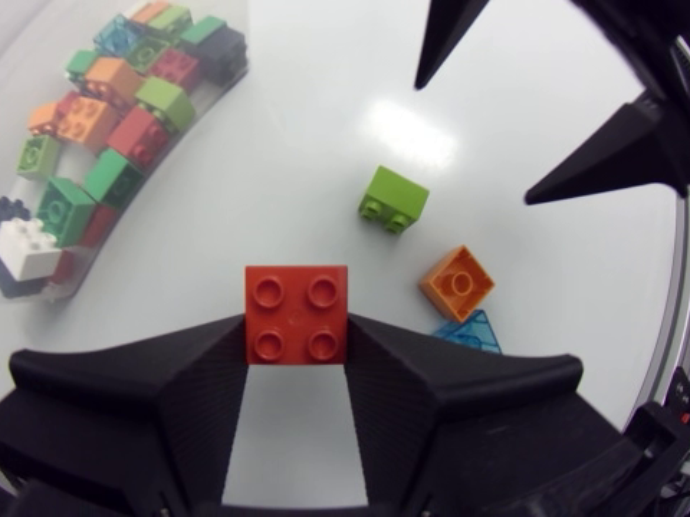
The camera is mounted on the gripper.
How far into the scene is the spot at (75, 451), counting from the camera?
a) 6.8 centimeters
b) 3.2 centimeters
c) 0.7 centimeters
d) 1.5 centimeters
b
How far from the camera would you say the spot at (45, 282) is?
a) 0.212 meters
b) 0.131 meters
b
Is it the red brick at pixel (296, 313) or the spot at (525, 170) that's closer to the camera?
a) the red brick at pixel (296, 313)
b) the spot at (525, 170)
a
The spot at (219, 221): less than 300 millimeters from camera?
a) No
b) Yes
b
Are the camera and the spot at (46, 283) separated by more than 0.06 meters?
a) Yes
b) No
a
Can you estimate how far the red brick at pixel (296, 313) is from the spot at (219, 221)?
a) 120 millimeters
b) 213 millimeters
a
